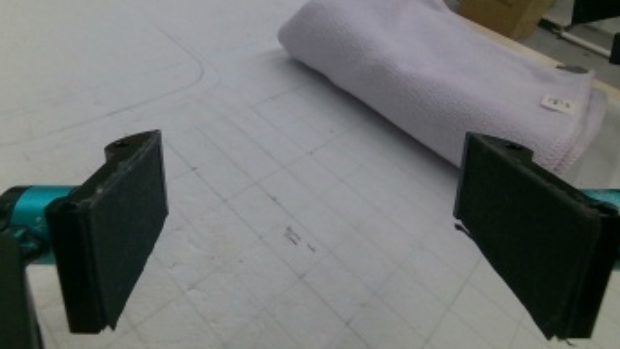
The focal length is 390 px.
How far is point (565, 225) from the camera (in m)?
0.065
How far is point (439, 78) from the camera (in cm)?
22.3
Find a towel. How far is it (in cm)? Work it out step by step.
Pixel: (432, 72)
Endpoints: (307, 4), (584, 150)
Size in pixels = √((584 − 307)² + (150 − 4)²) = 313 px
Real size ≈ 18.2 cm
Distance = focal length × real size ÷ size in pixels = 390 × 18.2 ÷ 313 = 22.7 cm
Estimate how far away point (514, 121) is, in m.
0.204
